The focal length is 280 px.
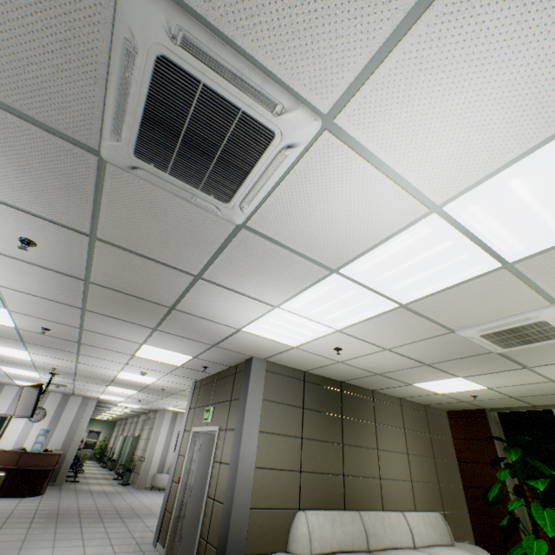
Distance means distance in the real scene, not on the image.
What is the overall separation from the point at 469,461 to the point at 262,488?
5807 millimetres

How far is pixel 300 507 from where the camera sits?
449 centimetres

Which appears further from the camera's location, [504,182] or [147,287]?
[147,287]

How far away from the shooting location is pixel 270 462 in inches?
178

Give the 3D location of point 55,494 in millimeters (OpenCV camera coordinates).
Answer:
(-7652, 7473, 9547)

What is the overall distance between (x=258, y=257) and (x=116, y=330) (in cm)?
343

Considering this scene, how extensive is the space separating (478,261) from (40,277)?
15.0 ft

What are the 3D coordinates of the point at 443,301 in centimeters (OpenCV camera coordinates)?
(173, 25, 289)

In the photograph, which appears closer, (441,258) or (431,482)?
(441,258)

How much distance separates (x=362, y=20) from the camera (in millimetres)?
1128

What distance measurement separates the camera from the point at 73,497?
372 inches

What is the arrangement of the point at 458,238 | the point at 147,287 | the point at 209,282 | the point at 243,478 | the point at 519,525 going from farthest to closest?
1. the point at 519,525
2. the point at 243,478
3. the point at 147,287
4. the point at 209,282
5. the point at 458,238

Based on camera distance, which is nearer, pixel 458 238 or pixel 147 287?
pixel 458 238

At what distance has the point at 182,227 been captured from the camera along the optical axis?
230cm

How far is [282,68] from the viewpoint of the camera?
129 centimetres

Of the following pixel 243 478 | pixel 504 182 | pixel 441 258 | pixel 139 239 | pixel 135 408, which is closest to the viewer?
pixel 504 182

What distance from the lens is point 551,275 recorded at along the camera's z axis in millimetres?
2375

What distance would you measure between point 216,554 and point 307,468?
1.76 meters

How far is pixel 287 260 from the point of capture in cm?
254

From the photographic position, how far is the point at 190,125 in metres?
1.50

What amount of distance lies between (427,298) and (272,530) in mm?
4099

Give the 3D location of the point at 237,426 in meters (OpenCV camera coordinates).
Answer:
(-0.68, 2.50, 4.66)

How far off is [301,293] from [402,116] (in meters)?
1.95
